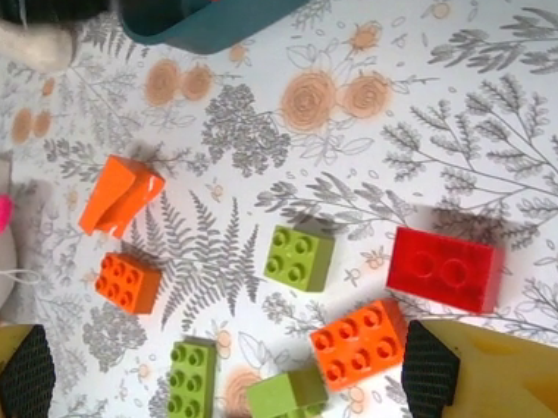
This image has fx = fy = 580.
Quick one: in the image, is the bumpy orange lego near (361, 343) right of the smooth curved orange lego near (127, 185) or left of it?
right
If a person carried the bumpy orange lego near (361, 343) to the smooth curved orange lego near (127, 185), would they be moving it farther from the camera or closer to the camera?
farther
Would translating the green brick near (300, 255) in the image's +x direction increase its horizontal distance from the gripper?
yep
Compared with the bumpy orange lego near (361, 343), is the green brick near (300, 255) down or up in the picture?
up
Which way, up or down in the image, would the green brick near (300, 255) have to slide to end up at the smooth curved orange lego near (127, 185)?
up
